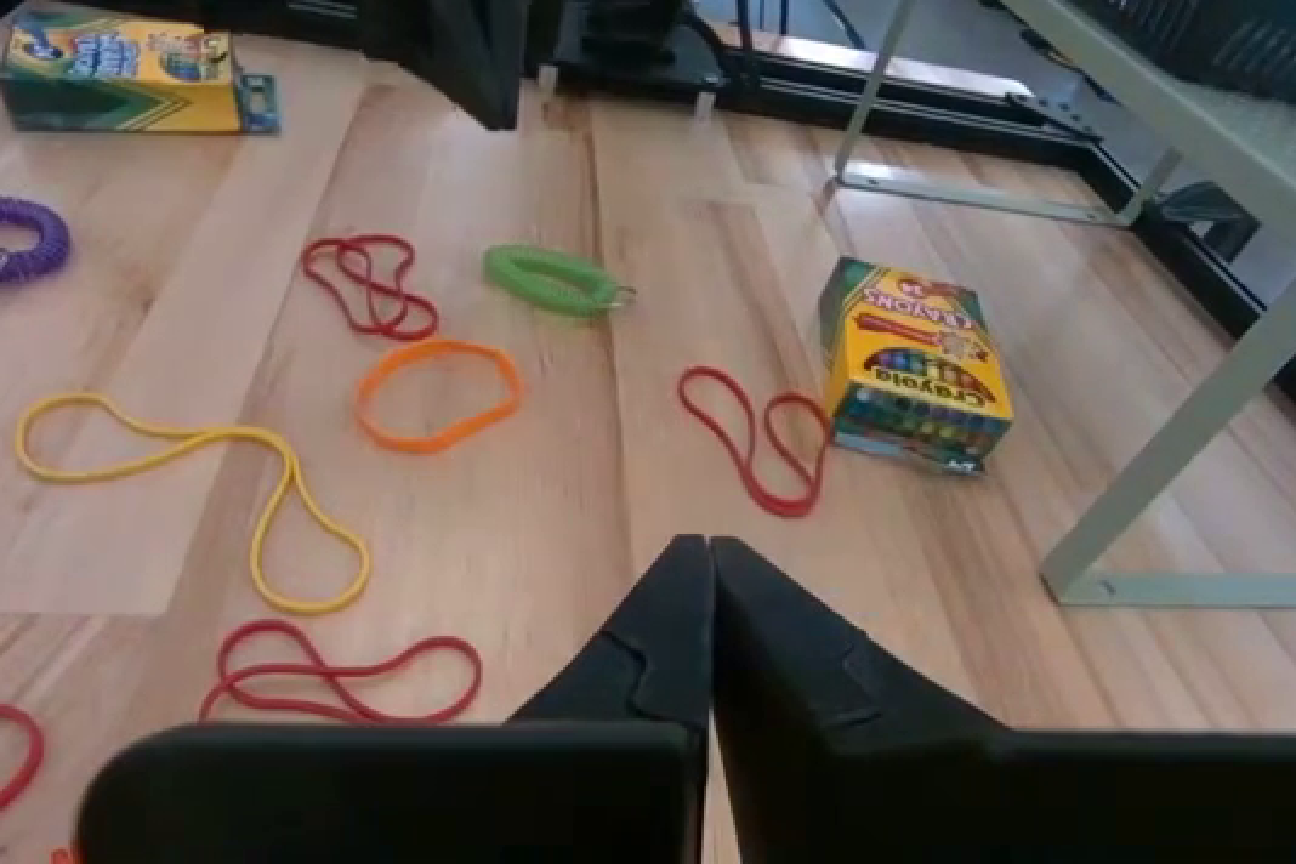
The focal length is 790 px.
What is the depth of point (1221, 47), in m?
0.262
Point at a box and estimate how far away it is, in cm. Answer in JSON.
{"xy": [918, 401], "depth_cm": 32.5}
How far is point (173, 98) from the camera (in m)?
0.387
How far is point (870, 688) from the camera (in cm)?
6.4
